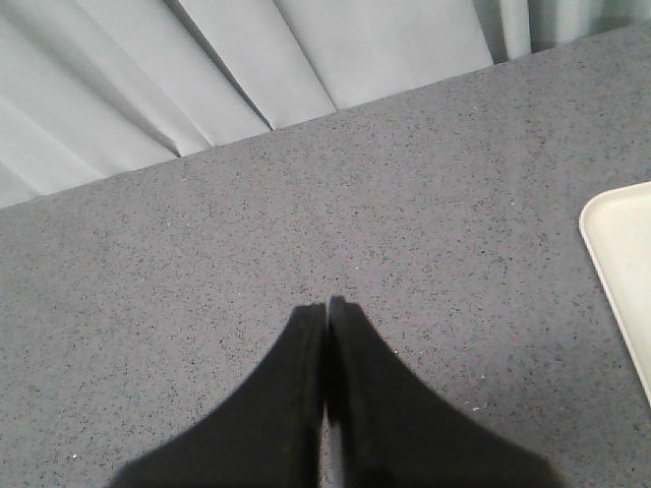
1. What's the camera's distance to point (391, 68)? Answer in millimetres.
~585 mm
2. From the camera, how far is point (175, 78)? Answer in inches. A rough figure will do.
~22 in
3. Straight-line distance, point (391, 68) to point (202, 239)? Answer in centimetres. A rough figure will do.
~30 cm
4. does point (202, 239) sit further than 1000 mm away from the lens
no
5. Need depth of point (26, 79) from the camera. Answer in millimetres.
~566 mm
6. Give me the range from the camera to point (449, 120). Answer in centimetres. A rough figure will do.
~56 cm
